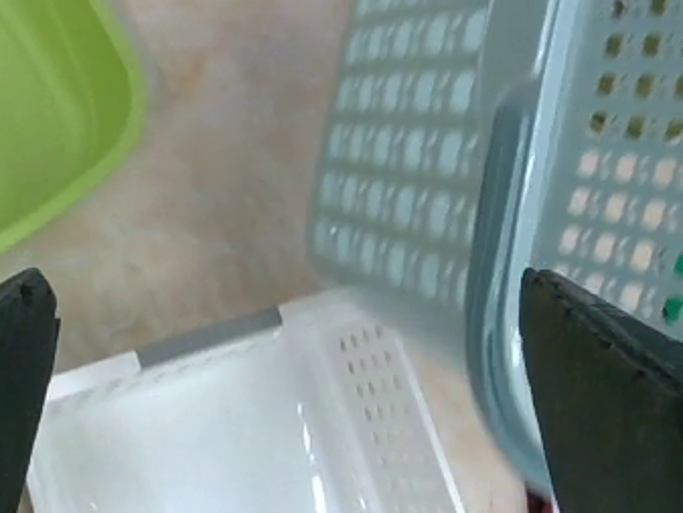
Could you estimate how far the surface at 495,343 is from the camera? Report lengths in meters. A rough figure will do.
0.23 meters.

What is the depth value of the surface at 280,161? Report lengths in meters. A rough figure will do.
0.54 meters.

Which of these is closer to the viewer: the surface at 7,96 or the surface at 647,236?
The surface at 647,236.

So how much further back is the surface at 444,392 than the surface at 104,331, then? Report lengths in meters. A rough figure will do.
0.08 meters.

